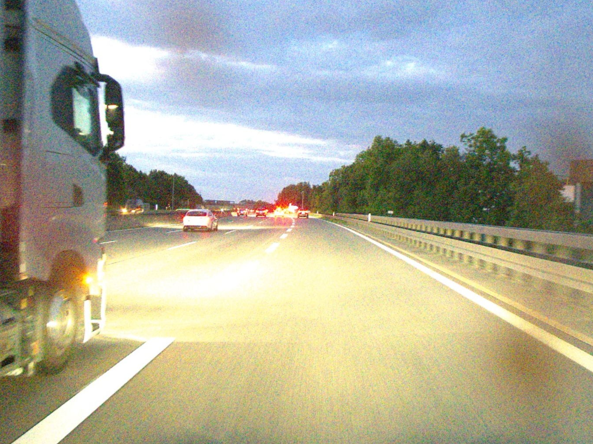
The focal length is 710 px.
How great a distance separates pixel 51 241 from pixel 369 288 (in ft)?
28.0

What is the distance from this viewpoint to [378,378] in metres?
6.51

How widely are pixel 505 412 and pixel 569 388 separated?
3.08ft

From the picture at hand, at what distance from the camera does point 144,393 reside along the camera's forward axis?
5.98 meters

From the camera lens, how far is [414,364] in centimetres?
711

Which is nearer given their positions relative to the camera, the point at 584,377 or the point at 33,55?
the point at 33,55

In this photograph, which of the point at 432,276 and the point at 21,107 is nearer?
the point at 21,107

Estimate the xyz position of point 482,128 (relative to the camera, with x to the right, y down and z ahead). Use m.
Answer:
(19.26, -9.31, 72.21)

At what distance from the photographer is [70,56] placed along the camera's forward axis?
6117mm

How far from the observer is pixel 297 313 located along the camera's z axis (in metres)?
10.7

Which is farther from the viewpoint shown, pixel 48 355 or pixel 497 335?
pixel 497 335

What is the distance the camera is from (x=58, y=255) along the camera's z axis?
6.58 meters

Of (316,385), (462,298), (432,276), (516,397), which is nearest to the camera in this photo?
(516,397)

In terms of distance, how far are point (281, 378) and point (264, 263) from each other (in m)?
13.7

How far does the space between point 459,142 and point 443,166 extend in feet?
10.2

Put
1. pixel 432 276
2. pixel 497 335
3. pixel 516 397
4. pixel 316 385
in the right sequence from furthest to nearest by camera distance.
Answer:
pixel 432 276
pixel 497 335
pixel 316 385
pixel 516 397

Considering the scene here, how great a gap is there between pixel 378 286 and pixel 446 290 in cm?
144

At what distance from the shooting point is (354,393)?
601 cm

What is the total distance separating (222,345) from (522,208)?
57895mm

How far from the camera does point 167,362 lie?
7.23 metres

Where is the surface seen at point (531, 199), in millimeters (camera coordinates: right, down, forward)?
(22032, -2020, 65072)

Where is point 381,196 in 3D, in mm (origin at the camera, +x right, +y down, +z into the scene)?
(9465, -2664, 78208)

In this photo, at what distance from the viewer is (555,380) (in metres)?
6.37
